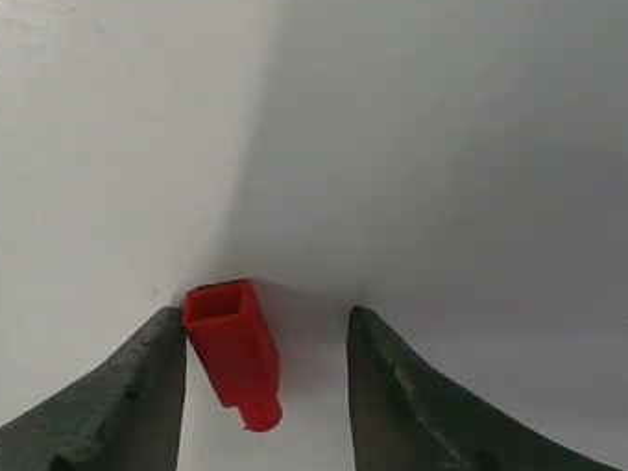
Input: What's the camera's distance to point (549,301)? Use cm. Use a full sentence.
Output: In this image, the depth of point (549,301) is roughly 14.8 cm.
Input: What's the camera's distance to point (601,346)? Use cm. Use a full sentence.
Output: In this image, the depth of point (601,346) is roughly 15.5 cm.
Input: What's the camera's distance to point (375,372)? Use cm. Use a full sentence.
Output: In this image, the depth of point (375,372) is roughly 11.0 cm.
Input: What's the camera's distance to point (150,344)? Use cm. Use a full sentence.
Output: In this image, the depth of point (150,344) is roughly 12.0 cm.
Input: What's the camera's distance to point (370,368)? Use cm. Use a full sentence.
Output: In this image, the depth of point (370,368) is roughly 11.4 cm.
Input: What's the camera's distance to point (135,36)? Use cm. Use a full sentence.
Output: In this image, the depth of point (135,36) is roughly 11.6 cm.
